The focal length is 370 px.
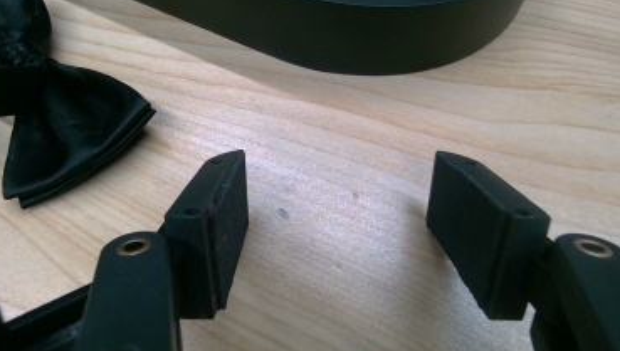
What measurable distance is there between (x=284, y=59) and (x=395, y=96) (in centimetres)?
4.4

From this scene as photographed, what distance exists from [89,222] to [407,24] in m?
0.11

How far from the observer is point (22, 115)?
11.0cm

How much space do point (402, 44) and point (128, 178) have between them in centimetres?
9.9

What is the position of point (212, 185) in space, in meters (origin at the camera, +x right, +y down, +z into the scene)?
(-0.020, 0.002, 0.075)

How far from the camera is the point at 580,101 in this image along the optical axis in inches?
5.13

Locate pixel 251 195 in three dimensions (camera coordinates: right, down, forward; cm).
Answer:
(-1.8, 0.6, 11.2)

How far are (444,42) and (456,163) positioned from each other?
61 mm

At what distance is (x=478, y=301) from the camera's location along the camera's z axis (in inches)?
2.88

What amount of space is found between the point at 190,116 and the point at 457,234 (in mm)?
93

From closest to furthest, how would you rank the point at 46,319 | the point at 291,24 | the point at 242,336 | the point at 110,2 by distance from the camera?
the point at 46,319, the point at 242,336, the point at 291,24, the point at 110,2

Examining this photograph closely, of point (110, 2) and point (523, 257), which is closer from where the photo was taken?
point (523, 257)

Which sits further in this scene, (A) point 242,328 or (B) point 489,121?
(B) point 489,121

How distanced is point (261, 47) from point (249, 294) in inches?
3.53

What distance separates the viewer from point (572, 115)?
5.02 inches

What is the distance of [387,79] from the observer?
135 mm

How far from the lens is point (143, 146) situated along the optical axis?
0.396 feet

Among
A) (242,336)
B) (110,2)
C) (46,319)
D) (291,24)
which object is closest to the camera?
(46,319)

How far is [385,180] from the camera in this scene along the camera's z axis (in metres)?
0.12

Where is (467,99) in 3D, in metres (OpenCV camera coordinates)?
(0.057, -0.027, 0.130)

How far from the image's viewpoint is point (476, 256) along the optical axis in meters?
0.07

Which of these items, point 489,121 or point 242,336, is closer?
point 242,336

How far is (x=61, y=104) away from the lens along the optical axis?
0.11m
